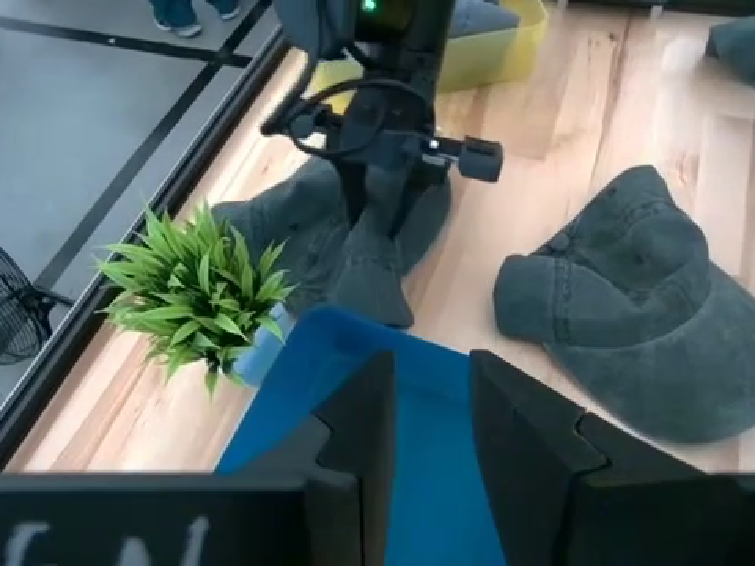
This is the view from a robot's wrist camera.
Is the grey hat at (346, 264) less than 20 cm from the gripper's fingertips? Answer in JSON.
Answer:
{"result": false}
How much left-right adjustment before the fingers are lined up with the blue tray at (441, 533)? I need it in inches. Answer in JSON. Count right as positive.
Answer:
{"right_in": 1.1}
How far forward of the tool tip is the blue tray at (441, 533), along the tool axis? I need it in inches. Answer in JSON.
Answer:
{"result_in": 7.3}
